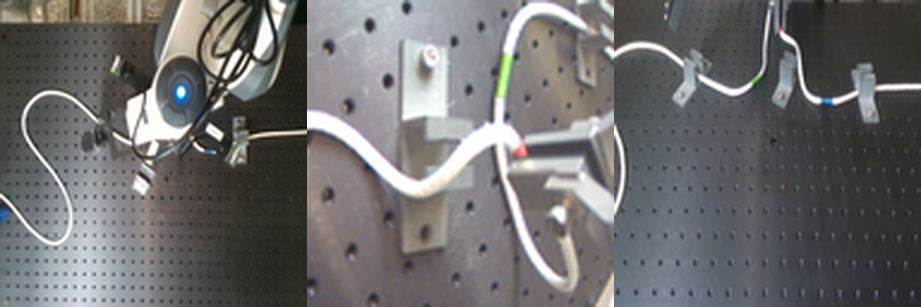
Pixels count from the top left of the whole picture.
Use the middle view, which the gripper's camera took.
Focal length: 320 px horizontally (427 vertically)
est. distance point x=434, y=290 to point x=446, y=22 (millimetres): 119
point x=434, y=290 distance to camera (millimetres): 181
nearer of point x=311, y=247 and point x=523, y=22: point x=311, y=247
